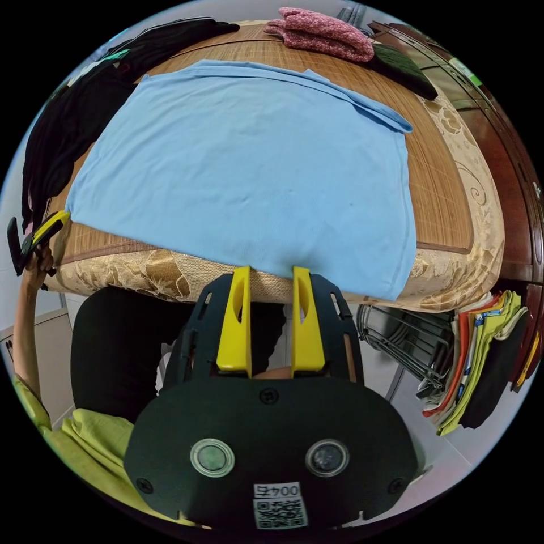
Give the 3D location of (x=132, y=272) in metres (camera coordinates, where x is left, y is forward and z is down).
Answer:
(0.203, 0.175, -0.004)

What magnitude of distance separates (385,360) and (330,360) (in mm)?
1299

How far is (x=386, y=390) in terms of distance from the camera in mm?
951

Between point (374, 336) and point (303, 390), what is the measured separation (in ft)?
2.81

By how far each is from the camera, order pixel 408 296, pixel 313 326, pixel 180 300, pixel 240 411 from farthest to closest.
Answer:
pixel 408 296 → pixel 180 300 → pixel 313 326 → pixel 240 411

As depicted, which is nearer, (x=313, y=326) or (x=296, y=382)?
(x=296, y=382)

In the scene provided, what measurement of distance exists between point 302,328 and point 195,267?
0.507 ft

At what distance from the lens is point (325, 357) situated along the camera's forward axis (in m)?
0.06

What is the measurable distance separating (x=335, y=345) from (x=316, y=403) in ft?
0.10

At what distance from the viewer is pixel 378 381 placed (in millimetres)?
939

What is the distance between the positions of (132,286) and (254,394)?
10.08 inches

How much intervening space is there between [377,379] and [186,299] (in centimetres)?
145.0

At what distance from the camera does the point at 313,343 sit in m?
0.07

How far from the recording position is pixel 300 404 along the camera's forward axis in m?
0.04

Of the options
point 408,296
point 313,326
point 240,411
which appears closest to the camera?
point 240,411

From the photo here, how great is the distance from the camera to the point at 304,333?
0.07 m

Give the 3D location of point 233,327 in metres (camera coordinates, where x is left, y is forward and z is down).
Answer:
(0.020, 0.075, 0.026)

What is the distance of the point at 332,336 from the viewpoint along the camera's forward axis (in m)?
0.07

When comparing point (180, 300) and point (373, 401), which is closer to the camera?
point (373, 401)

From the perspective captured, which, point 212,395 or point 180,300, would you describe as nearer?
point 212,395

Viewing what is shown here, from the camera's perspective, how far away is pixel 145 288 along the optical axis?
196 millimetres

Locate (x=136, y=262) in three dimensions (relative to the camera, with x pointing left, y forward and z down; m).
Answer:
(0.192, 0.172, -0.019)

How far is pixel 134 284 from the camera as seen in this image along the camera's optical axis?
184mm
